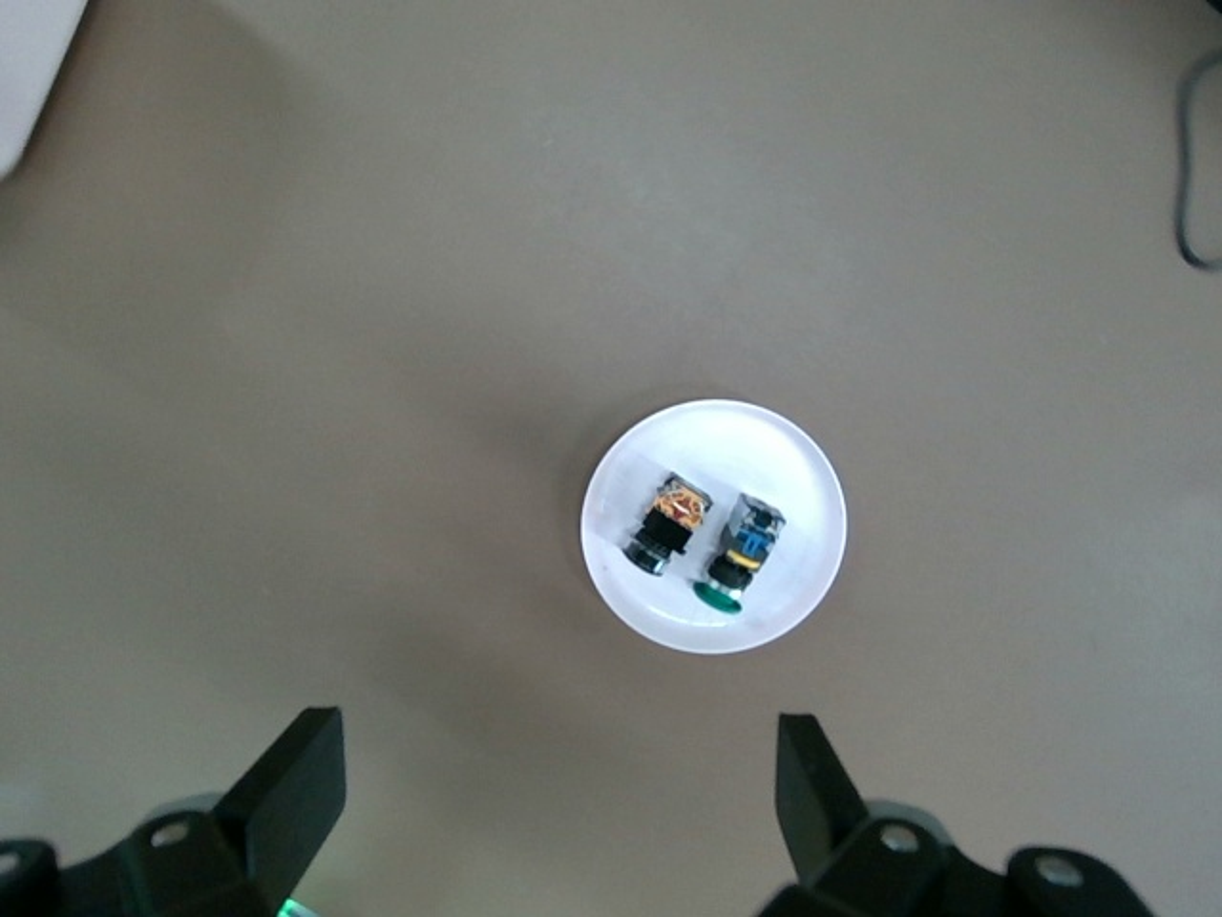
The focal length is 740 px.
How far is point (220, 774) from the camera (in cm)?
59.4
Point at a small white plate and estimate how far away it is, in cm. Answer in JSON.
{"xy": [732, 447], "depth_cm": 52.2}
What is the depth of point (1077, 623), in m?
0.543
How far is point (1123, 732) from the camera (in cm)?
55.8
